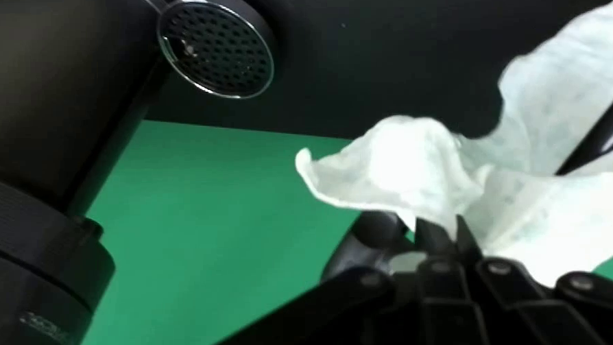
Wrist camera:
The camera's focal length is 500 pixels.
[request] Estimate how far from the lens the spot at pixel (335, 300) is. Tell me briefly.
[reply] Close to 11.0 cm.
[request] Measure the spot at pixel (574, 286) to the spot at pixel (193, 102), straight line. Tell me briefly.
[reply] approx 43.7 cm
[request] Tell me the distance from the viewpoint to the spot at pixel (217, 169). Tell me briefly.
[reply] 51.7 cm from the camera.
